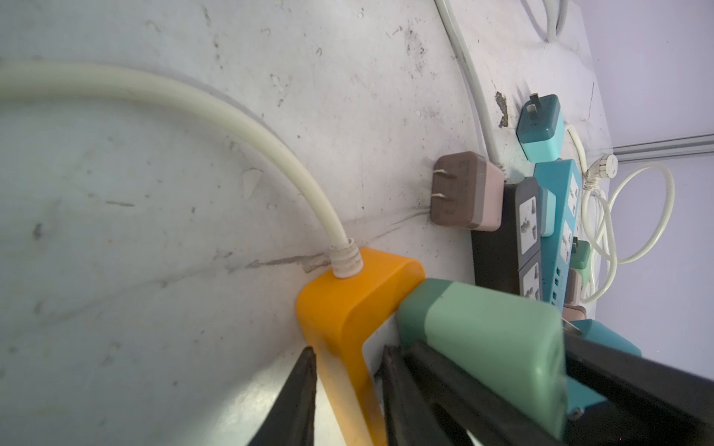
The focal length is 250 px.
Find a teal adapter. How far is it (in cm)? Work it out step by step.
Position in the image: (538, 127)
Edges: (516, 128), (564, 128)
Size in pixels = 564 - 516 = 48 px
Actual size ≈ 4.5 cm
Distance from the camera = focal length · actual size / size in pixels = 250 · 4.5 / 48 = 23.4 cm
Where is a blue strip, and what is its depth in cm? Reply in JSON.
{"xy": [560, 209], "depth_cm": 24.4}
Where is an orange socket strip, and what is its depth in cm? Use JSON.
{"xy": [348, 305], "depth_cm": 8.7}
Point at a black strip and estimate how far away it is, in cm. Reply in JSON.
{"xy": [502, 247], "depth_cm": 17.8}
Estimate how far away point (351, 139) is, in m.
0.120
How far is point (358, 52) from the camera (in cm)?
12.1
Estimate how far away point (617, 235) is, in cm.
60.0
